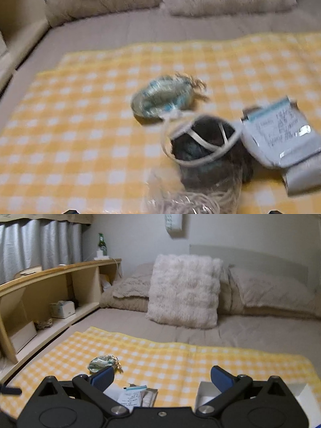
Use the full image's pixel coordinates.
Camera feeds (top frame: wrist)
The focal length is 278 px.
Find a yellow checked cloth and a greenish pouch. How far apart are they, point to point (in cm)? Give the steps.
Yellow checked cloth: pixel (85, 145), depth ≈ 34.8 cm
Greenish pouch: pixel (163, 98), depth ≈ 35.6 cm
Difference in the image plane ≈ 11.8 cm
Depth difference = 35.6 − 34.8 = 0.8 cm
Straight-line distance = √(difference in the image plane² + depth difference²) = √(11.8² + 0.8²) = 11.8 cm
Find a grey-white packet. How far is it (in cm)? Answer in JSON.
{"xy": [285, 137], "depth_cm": 29.1}
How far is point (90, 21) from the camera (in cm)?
71.4
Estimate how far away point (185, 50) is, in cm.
50.7
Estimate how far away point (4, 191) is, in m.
0.29
